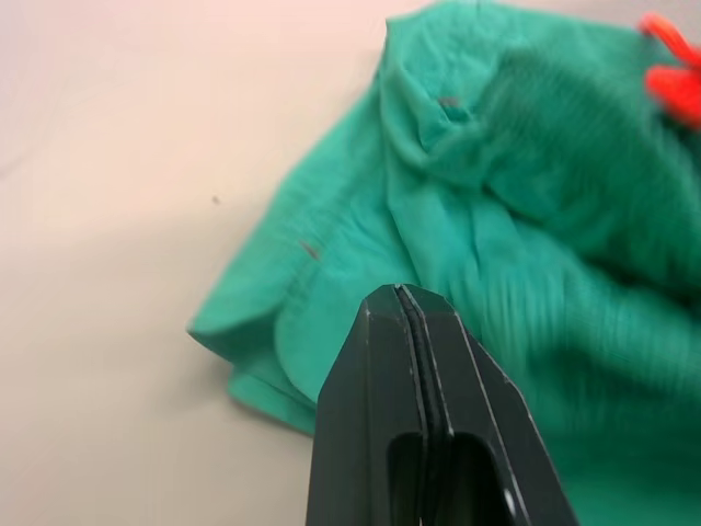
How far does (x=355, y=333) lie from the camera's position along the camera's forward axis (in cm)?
7.5

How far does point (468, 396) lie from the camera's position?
0.062 m

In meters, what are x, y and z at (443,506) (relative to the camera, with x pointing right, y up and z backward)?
(0.014, -0.035, -0.062)

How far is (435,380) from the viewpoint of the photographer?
2.51 inches

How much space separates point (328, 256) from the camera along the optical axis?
0.147 meters

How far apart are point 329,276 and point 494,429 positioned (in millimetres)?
90

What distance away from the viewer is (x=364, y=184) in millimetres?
170

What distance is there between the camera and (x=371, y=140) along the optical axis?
0.605ft

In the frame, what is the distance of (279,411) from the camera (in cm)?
14.1

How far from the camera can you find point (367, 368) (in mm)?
64

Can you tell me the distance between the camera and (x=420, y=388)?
6.3cm

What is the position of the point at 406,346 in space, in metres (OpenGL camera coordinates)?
(0.009, -0.013, -0.068)

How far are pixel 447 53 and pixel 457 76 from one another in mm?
19

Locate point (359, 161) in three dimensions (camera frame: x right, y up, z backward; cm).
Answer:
(0.5, 4.2, -17.7)
